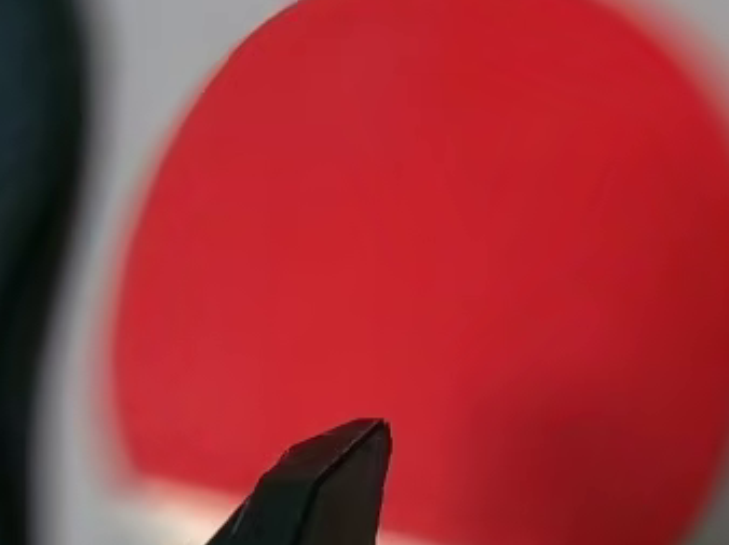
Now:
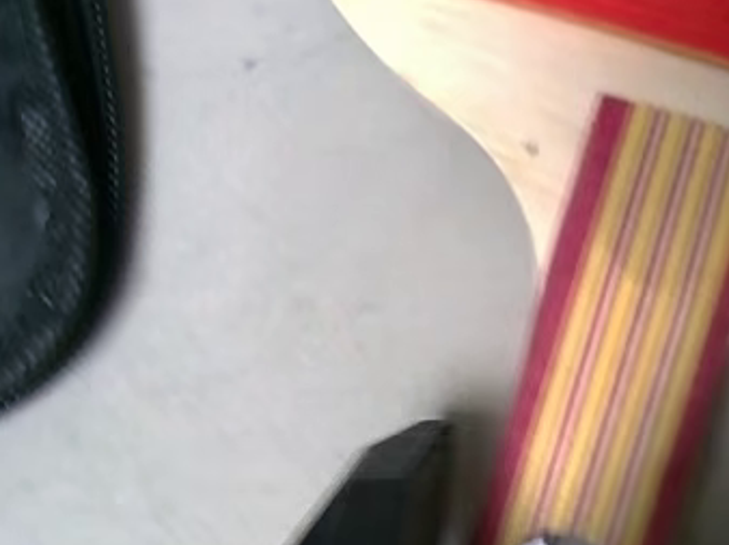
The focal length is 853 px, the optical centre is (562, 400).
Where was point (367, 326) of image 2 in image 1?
out of view
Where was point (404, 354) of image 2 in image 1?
out of view
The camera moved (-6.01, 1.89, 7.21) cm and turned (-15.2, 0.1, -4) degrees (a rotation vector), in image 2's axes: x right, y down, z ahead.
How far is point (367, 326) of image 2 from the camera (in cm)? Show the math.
Match in image 1: out of view, so can't triangulate
Depth ≈ 12.0 cm
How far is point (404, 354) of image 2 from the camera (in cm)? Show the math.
Match in image 1: out of view, so can't triangulate
Depth ≈ 12.0 cm
